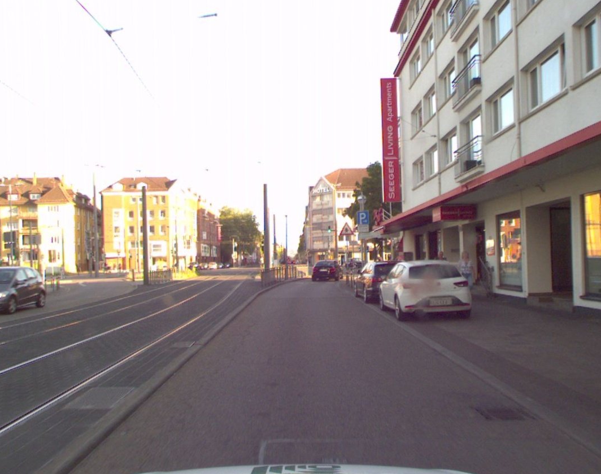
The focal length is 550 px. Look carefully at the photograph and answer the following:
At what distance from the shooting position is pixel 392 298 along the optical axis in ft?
46.1

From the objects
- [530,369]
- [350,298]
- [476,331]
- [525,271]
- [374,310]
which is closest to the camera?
[530,369]

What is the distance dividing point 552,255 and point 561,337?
6.85 metres

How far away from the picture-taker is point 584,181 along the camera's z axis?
41.4ft

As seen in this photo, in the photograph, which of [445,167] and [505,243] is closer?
[505,243]

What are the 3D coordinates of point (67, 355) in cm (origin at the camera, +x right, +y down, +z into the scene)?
(-374, 188, 865)

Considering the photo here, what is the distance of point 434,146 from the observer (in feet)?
88.3

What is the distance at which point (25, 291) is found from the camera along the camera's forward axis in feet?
62.1

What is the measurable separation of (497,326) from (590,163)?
419cm

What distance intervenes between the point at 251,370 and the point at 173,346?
2.34 m

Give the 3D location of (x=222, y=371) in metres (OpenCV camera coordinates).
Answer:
(-1.06, 1.83, 7.42)

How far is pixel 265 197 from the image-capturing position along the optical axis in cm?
3652

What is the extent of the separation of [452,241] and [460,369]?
18117 mm

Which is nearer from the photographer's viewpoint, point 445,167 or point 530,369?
point 530,369

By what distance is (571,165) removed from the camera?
12.4 metres

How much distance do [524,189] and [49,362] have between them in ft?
43.7

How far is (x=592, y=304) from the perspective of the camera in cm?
1241

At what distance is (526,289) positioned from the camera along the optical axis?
52.5ft

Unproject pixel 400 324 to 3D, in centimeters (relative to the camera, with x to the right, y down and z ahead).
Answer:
(228, 198, 1241)

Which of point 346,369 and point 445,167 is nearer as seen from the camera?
point 346,369

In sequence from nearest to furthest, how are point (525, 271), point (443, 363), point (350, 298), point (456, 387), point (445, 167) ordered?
point (456, 387) < point (443, 363) < point (525, 271) < point (350, 298) < point (445, 167)

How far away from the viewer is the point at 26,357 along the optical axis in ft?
27.6

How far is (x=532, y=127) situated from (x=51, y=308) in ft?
56.4
